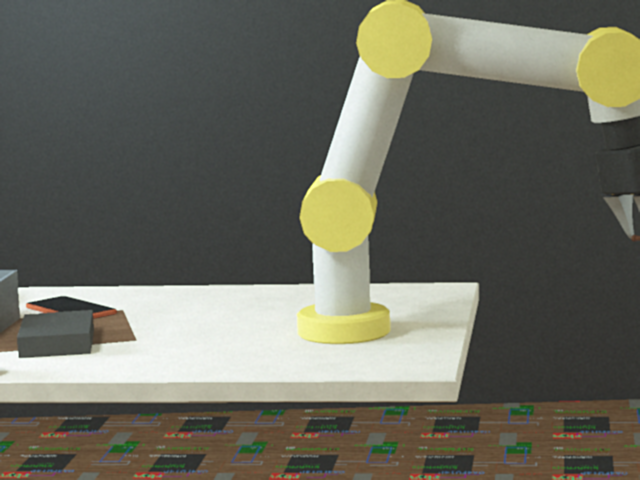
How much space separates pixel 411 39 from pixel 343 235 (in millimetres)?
286

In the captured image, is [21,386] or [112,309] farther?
[112,309]

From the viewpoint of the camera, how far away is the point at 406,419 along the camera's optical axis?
499.1cm

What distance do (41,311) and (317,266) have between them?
0.51 m

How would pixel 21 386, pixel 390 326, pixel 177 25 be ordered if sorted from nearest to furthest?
pixel 21 386, pixel 390 326, pixel 177 25

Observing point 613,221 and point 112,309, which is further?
point 613,221

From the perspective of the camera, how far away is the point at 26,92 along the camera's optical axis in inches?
196.64

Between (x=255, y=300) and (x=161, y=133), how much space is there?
91.45 inches

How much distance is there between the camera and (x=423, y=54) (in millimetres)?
2361

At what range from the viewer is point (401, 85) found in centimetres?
239.9

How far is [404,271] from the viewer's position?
5.05 meters

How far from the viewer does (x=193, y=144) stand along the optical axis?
16.424ft

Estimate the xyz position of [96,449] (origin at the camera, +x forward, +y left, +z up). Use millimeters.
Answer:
(4824, 619, -580)

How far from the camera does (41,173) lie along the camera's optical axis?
5036mm

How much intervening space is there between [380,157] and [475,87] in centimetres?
257.0

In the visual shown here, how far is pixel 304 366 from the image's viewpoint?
2323mm

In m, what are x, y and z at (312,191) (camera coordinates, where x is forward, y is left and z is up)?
(2.407, 0.010, 0.067)

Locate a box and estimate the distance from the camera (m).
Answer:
(56, 334), 2.429 m
